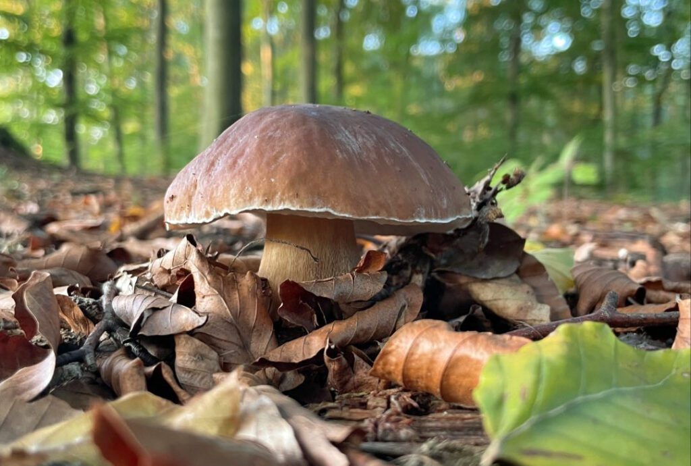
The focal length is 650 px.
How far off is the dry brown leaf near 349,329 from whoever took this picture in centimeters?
Roughly 25.3 cm from the viewpoint.

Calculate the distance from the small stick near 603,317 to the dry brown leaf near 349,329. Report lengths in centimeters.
About 9.9 cm.

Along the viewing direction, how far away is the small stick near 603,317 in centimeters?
Its depth is about 25.3 cm.

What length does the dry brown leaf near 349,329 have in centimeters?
My estimate is 6.9 cm.

